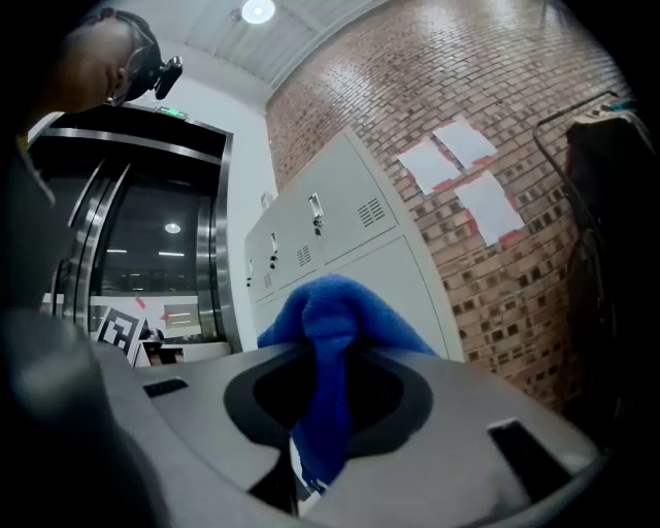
Pixel (x=363, y=127) lies at roughly 0.880m from the camera.
The distance between the lens and pixel (x=448, y=204) is 0.594m.
The distance from the blue cloth at (x=330, y=340) to pixel (x=321, y=395) is 0.041m.
The estimated depth of the blue cloth at (x=330, y=340) from the camera is 0.089m.
The distance between the lens and pixel (x=441, y=262) is 0.613m.
The camera depth at pixel (x=243, y=325) is 0.766m.
In terms of distance to the camera, between pixel (x=429, y=204) and pixel (x=321, y=395) the larger belongs to pixel (x=429, y=204).
